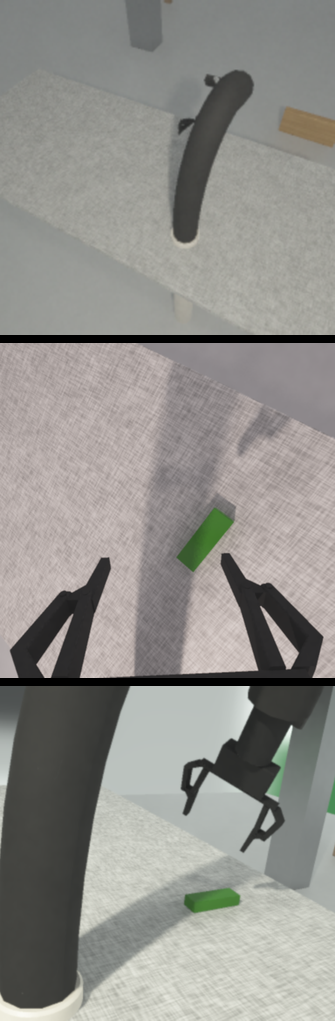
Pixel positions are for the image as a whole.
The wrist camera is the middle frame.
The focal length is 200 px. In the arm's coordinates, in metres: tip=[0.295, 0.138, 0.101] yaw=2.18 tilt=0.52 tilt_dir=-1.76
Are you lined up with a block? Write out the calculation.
Block: at (205, 538)
Where the gripper would land: (193, 540)
Gap right in the image ≈ 0.015 m
Gap up in the image ≈ 0.003 m
Image right, in the arm's axes = (cos(yaw), sin(yaw)) = (cos(2.18), sin(2.18)) = (-0.572, 0.820)
Image up, in the arm's axes = (-sin(yaw), cos(yaw)) = (-0.820, -0.572)
Move = gap right * image right + gap up * image up = 0.015 * (-0.572, 0.820) + 0.003 * (-0.820, -0.572) = (-0.011, 0.011) m
Goal = tip + move = (0.295, 0.138) + (-0.011, 0.011) = (0.284, 0.149) m
Distance to move = sqrt((-0.011)^2 + 0.011^2) = 0.016 m
Lined up (within 0.02 m)? 0.016 < 0.02, so yes
